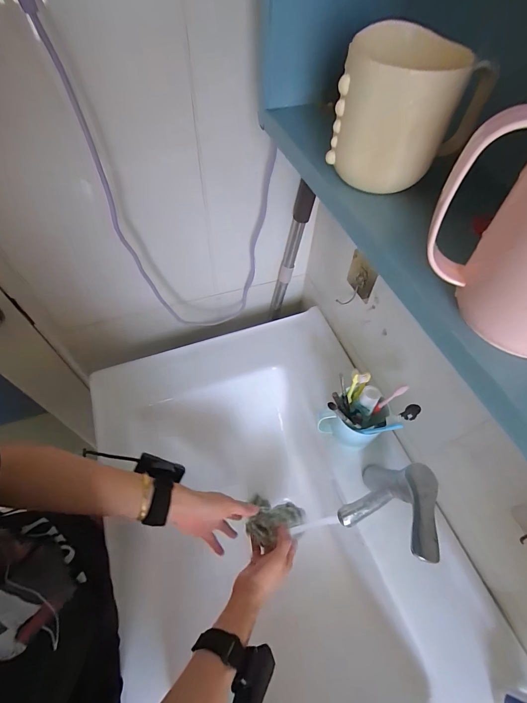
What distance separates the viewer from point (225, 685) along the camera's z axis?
1.157 ft

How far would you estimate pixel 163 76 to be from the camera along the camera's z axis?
0.370 m

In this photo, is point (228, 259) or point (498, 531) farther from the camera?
point (228, 259)

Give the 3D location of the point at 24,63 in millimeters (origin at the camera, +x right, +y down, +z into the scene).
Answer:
(-243, -292, 327)

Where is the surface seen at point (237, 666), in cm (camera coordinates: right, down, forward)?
(-3.0, 36.8, 37.7)

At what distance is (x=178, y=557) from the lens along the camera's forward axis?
1.902ft

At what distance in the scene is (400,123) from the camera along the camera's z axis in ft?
0.659

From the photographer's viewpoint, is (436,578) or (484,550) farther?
(436,578)

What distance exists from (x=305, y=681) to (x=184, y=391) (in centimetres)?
47.4

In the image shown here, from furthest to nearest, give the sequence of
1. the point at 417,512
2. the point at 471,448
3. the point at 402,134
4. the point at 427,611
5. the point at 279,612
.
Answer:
the point at 279,612, the point at 427,611, the point at 471,448, the point at 417,512, the point at 402,134

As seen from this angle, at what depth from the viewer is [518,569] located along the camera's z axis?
37.4 cm

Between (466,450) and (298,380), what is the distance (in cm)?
31.0

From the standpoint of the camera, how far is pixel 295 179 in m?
0.488

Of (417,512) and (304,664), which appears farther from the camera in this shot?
(304,664)

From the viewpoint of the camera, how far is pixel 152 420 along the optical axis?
60.4 cm

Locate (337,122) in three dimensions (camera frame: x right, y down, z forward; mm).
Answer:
(52, -161, 227)

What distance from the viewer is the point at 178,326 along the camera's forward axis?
69.9cm

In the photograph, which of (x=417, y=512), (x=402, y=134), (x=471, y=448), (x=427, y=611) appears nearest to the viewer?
(x=402, y=134)

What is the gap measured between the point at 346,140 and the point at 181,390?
494 mm

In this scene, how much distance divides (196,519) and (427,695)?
13.91 inches

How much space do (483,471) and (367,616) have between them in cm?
30.6

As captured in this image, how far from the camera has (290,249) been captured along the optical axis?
24.34 inches
